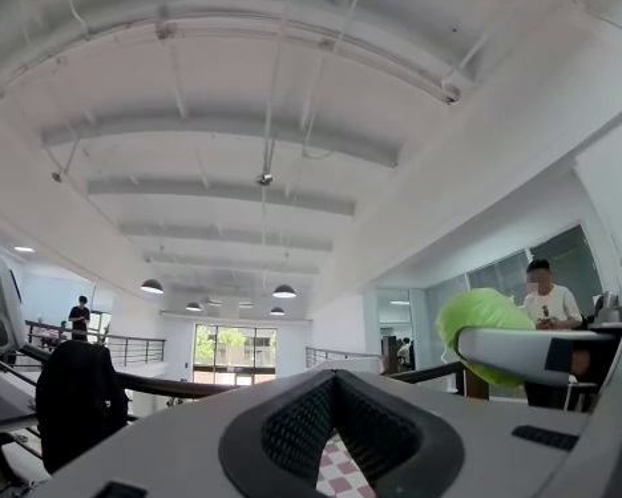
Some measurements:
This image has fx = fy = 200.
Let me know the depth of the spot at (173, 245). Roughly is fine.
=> 4.7 metres
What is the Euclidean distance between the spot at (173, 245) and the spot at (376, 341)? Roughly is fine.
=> 5.2 metres
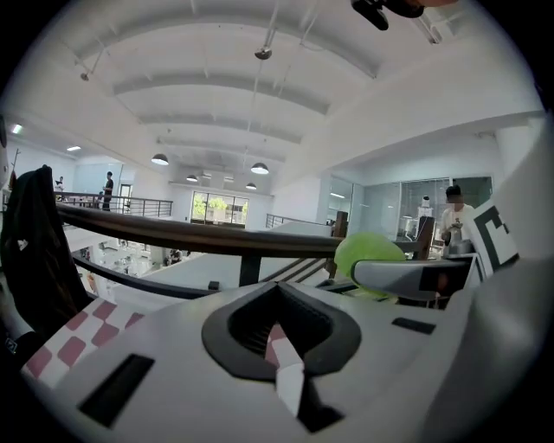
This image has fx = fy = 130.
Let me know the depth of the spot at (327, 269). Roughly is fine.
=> 1.9 metres
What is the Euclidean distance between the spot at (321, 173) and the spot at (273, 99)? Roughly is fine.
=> 1.9 metres
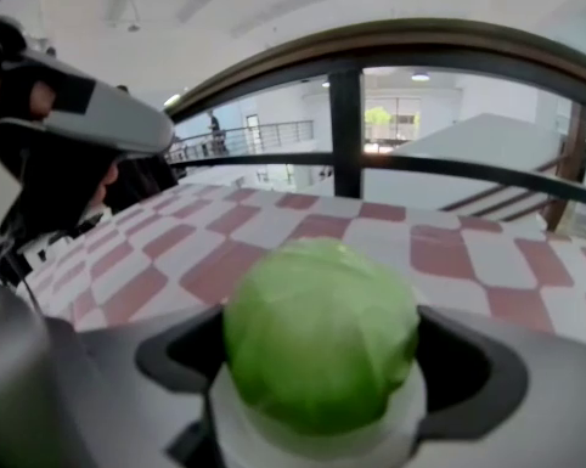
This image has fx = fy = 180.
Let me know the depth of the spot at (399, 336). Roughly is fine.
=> 0.1 metres
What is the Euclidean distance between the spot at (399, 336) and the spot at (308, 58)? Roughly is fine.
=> 0.4 metres
